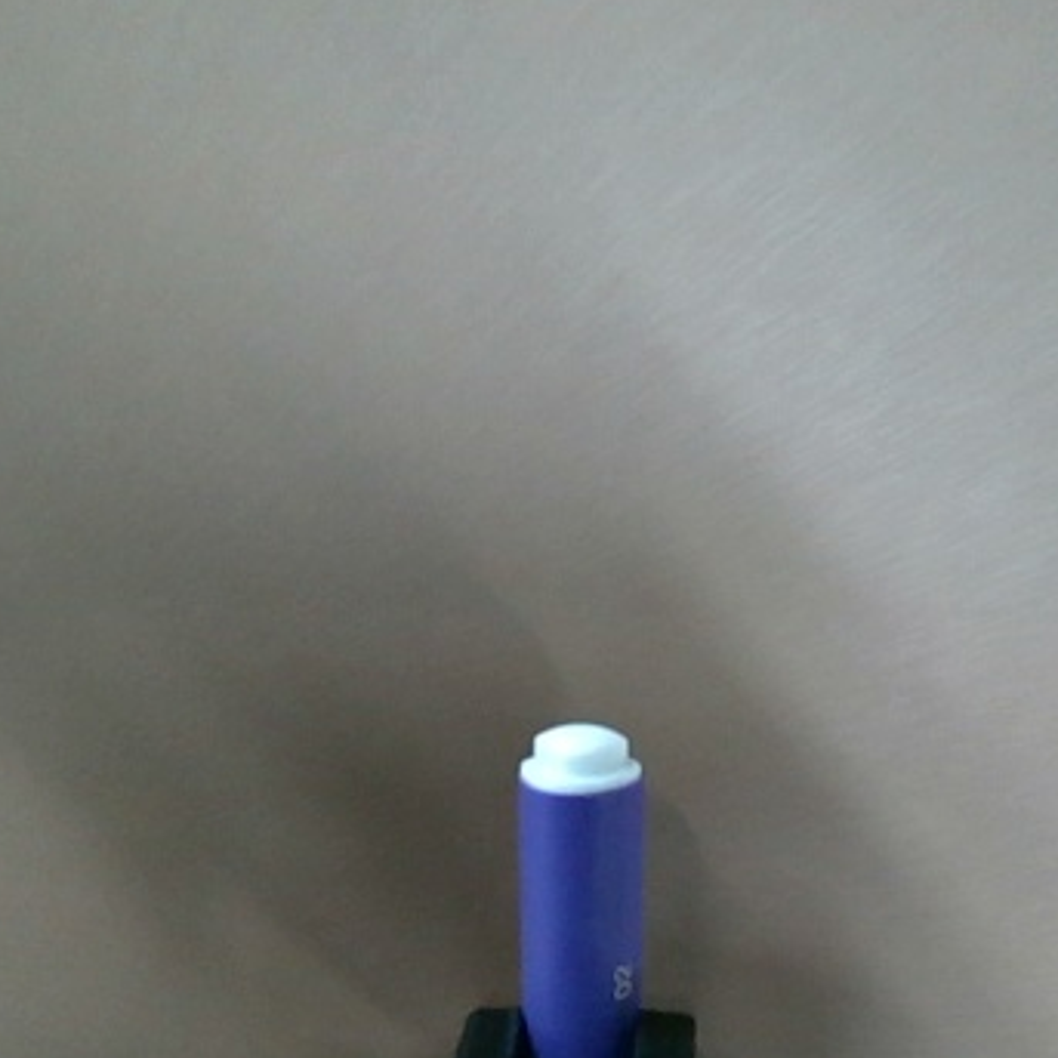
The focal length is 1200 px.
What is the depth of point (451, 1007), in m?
0.167
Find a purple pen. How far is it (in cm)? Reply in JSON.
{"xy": [575, 778], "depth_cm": 14.3}
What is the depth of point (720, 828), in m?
0.163
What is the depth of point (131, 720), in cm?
16.2
